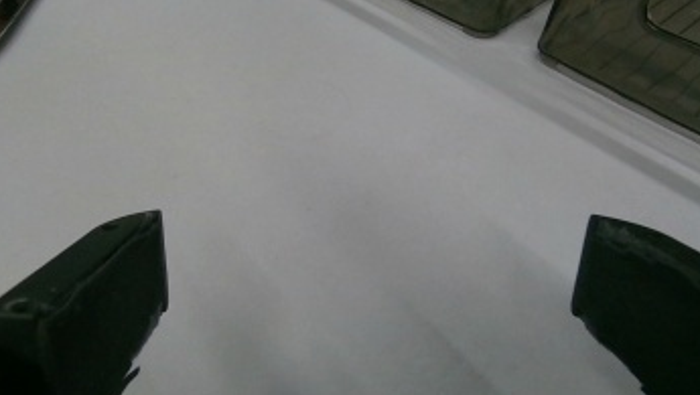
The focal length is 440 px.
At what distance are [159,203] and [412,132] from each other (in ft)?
0.33

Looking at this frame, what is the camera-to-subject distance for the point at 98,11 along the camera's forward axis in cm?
24.2

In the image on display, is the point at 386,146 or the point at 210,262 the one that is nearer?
the point at 210,262

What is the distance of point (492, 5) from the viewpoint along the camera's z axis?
0.21m

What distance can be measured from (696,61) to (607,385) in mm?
123

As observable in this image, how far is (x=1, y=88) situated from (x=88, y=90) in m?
0.04

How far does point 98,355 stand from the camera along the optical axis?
2.52 inches

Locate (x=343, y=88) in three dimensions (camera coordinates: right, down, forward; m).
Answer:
(-0.003, -0.049, 0.198)

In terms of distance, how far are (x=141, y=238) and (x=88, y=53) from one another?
0.19 meters

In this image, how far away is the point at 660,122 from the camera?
0.601 feet

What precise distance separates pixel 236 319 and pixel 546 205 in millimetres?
112

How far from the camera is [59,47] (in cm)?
22.0

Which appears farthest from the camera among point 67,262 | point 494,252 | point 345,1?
point 345,1

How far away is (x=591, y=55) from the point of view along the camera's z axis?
19.1cm

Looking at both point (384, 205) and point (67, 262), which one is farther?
point (384, 205)

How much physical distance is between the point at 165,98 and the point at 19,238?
82mm

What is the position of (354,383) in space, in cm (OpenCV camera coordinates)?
(0.1, 5.1, 12.0)

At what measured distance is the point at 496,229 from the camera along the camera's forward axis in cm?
15.2

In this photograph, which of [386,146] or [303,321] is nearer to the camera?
[303,321]

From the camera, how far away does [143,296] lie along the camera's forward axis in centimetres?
7.6

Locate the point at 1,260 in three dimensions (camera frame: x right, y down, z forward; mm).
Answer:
(-118, 21, 142)

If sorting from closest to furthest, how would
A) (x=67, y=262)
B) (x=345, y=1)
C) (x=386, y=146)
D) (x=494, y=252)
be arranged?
(x=67, y=262) → (x=494, y=252) → (x=386, y=146) → (x=345, y=1)

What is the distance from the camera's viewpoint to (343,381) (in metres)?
0.12
